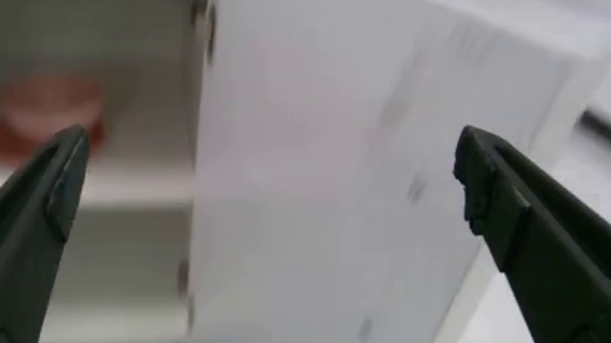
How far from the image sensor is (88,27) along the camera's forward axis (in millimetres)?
864

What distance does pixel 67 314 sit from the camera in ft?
2.384

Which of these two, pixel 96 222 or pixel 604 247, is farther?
pixel 96 222

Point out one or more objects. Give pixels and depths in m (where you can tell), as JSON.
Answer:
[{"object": "open door", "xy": [364, 182], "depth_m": 0.254}, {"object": "bowl", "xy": [45, 108]}]

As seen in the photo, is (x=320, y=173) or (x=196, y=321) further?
(x=196, y=321)

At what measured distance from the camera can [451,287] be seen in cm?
20.8

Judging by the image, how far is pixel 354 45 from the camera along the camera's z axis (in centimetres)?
24.6

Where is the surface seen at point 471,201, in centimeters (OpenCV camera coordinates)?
(3.9, 0.7, 12.3)

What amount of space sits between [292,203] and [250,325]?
0.172m

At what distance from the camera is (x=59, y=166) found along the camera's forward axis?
10.0cm

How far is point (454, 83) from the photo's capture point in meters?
0.192

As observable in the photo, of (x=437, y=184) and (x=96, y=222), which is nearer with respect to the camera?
(x=437, y=184)

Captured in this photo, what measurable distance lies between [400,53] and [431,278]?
99 mm

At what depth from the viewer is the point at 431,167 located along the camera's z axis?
8.24 inches

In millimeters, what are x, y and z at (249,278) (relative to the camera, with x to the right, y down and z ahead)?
(-53, 99, 442)

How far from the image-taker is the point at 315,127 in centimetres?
29.3

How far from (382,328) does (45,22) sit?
0.861 m

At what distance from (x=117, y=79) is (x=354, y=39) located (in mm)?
647
